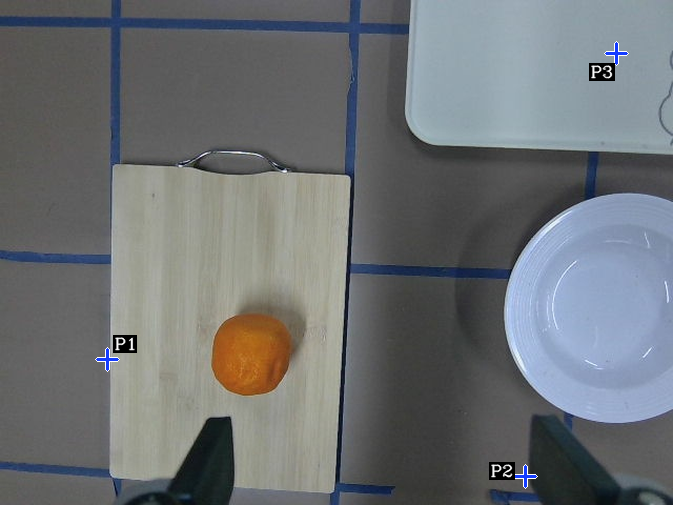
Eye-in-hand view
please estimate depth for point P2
approximately 518 millimetres
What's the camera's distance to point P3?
approximately 470 millimetres
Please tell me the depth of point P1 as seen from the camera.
approximately 520 millimetres
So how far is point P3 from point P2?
approximately 439 millimetres
